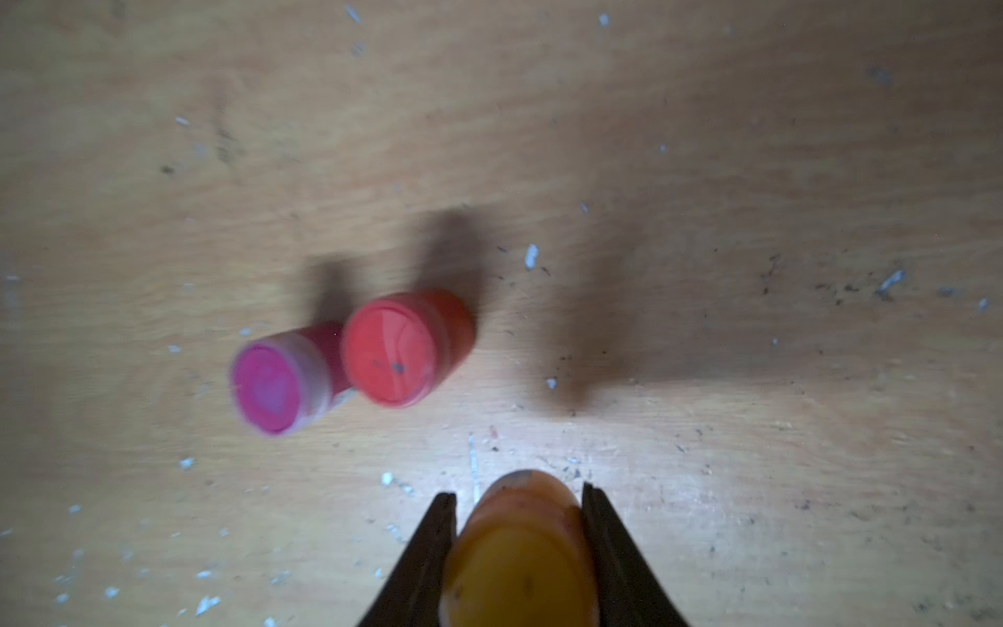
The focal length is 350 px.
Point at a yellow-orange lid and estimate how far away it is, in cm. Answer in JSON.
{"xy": [515, 576], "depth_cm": 6.3}
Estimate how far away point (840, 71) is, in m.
0.100
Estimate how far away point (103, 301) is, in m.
0.174
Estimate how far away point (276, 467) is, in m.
0.165
